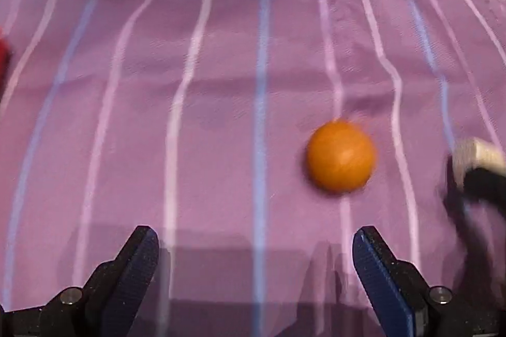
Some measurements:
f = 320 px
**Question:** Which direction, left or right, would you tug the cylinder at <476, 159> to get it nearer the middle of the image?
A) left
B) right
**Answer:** A)

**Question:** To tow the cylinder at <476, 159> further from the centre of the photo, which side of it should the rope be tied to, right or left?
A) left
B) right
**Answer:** B)

